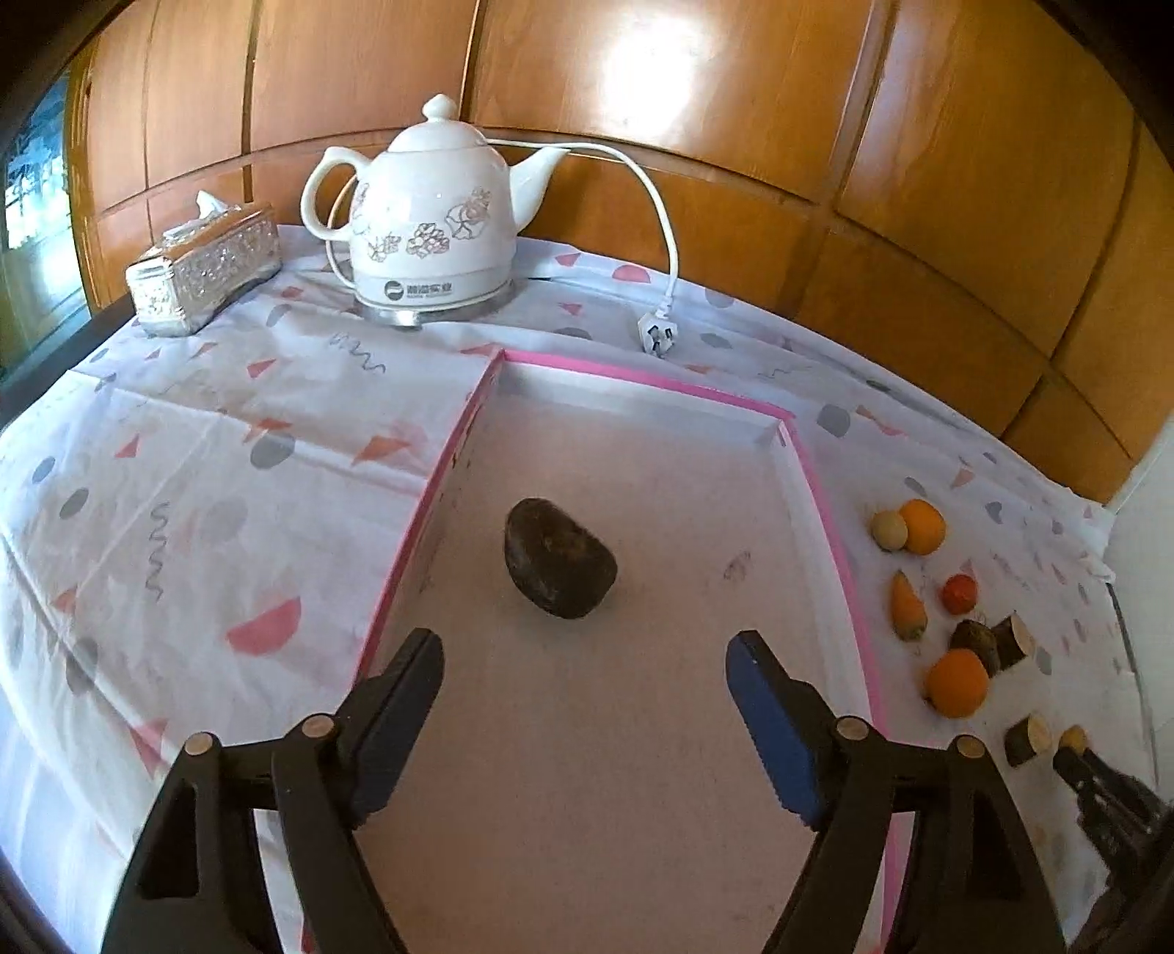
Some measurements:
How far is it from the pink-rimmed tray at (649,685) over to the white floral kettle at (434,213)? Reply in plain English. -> About 32.8 centimetres apart.
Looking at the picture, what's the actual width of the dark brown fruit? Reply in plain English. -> Somewhere near 3.2 centimetres.
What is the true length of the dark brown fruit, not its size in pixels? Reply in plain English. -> I make the dark brown fruit about 4.6 centimetres.
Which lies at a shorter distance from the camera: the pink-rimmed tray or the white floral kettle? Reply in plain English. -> The pink-rimmed tray is in front.
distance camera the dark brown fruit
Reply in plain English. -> Somewhere near 15.6 centimetres.
